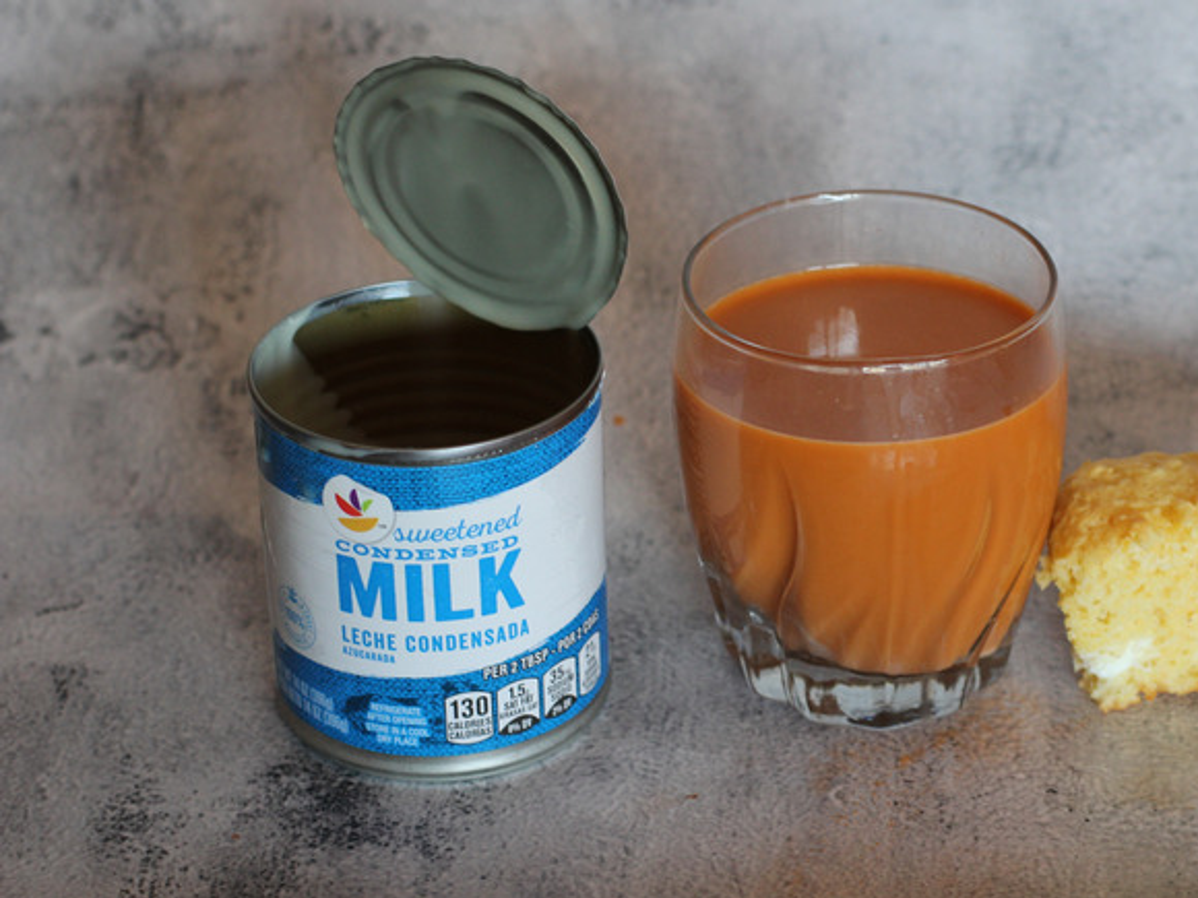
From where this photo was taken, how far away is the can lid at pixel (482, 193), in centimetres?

Depth: 59.8 centimetres.

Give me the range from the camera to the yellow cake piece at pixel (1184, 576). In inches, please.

24.5 inches, roughly.

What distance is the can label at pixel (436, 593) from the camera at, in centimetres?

It's roughly 58.3 centimetres from the lens.

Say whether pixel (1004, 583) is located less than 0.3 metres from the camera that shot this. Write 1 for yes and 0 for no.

0

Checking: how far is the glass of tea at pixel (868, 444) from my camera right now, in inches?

It's roughly 22.9 inches from the lens.

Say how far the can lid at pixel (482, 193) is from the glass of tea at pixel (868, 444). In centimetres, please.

9.8 centimetres or so.

